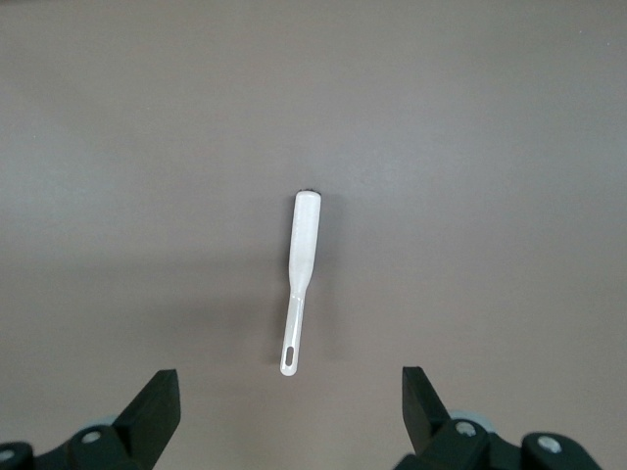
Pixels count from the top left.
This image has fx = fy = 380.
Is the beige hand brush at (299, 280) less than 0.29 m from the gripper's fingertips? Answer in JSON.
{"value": false}
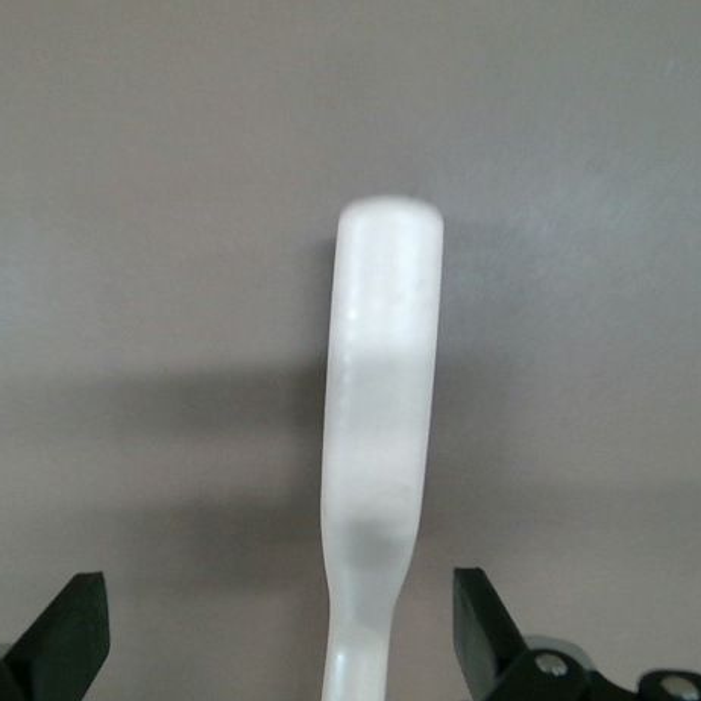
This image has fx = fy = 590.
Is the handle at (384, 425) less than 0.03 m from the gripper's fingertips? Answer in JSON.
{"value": false}
